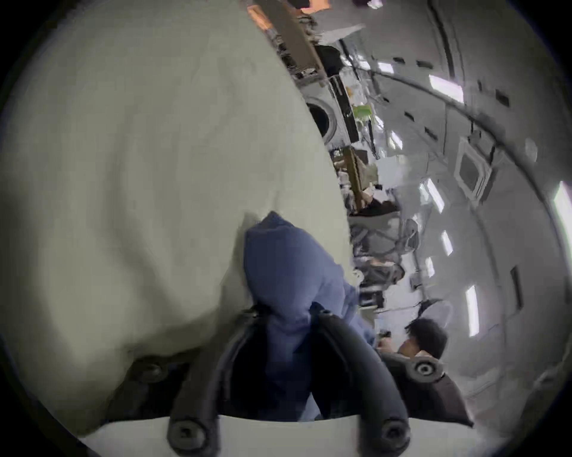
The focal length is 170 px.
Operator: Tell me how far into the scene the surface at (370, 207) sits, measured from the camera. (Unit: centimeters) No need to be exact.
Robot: 161 centimeters
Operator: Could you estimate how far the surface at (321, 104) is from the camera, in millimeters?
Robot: 999 millimeters
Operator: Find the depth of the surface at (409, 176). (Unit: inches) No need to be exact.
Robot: 221 inches
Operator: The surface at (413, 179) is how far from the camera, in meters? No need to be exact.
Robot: 5.65 meters
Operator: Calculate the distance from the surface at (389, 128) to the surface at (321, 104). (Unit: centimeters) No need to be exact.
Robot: 821 centimeters
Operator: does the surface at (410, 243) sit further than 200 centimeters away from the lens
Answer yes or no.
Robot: No
